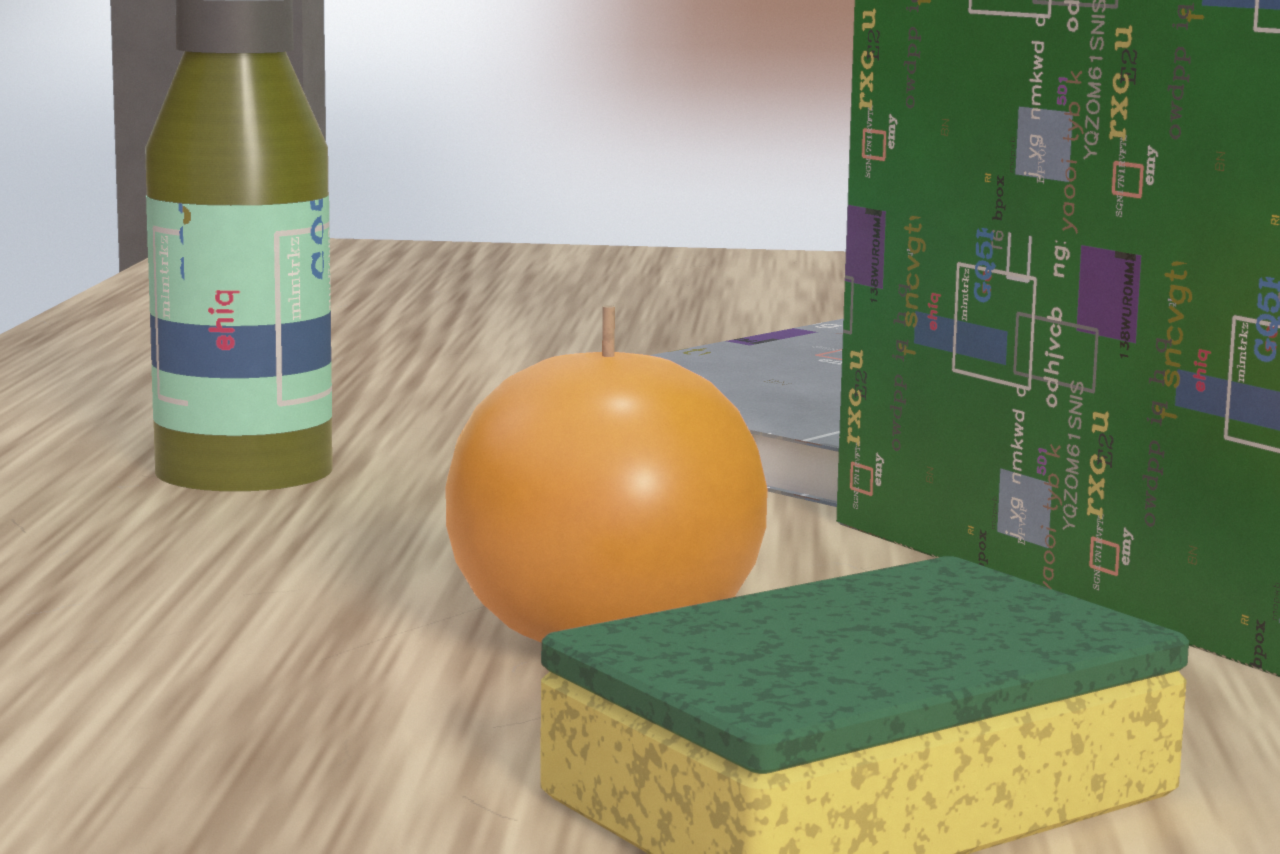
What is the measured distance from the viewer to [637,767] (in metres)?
0.37

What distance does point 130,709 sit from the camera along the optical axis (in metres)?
0.44

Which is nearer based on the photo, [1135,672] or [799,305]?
[1135,672]

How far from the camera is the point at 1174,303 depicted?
477mm

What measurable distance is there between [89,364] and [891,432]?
0.32 metres

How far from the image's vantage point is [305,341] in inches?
23.68

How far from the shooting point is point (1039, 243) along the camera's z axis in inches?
19.98

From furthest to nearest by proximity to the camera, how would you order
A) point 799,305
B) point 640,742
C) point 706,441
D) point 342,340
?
point 799,305, point 342,340, point 706,441, point 640,742

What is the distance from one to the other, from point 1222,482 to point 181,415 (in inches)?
10.65

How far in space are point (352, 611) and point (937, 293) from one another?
15.4cm

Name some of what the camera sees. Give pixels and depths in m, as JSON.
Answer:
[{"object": "sponge", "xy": [862, 716], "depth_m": 0.354}]

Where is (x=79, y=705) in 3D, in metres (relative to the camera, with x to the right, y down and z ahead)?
(-0.106, 0.053, 0.439)

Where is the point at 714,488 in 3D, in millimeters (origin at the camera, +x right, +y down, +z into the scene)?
(14, 12, 450)

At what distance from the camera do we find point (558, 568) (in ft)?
1.46

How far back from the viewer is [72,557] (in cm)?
53.8

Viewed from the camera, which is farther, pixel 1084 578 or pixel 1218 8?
pixel 1084 578

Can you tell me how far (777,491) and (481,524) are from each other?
16.9cm

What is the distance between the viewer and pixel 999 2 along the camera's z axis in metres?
0.51
